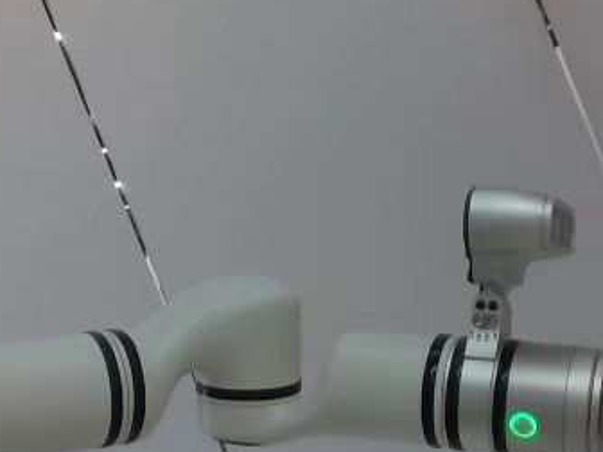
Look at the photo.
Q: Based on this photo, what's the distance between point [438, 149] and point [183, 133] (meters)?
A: Roughly 0.218 meters
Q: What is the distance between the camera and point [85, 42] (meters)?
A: Roughly 0.898 meters
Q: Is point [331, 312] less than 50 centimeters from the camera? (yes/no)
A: No
